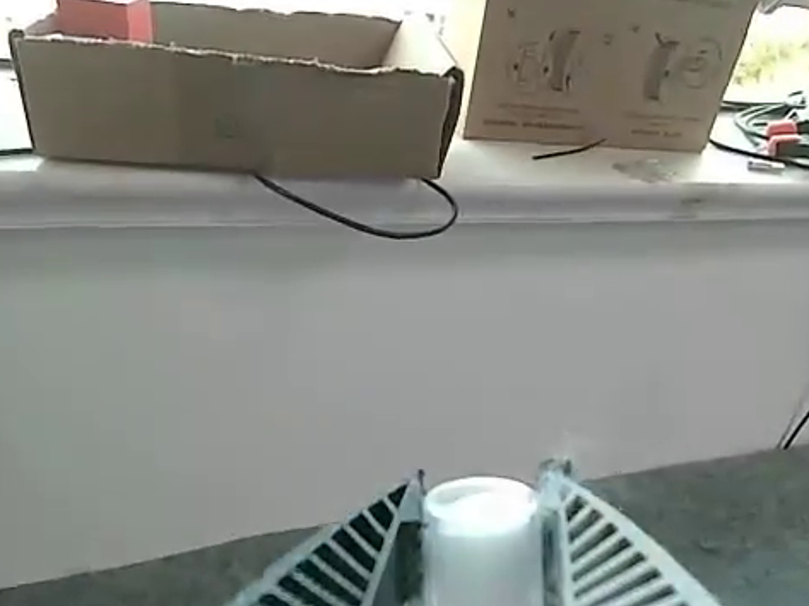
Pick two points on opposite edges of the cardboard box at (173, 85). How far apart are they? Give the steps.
True size ≈ 18.3 cm
Endpoints: (20, 75), (458, 105)
Size in pixels = √((458 − 20)² + (105 − 75)²) = 439 px
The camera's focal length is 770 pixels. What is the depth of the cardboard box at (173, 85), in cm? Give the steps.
Distance from the camera = focal length × true size ÷ size in pixels = 770 × 18.3 ÷ 439 = 32.1 cm
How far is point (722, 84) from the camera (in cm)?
51.5
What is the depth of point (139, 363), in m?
0.431
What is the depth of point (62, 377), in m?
0.417
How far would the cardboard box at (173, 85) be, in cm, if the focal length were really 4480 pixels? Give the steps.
Distance from the camera = focal length × true size ÷ size in pixels = 4480 × 18.3 ÷ 439 = 186.8 cm
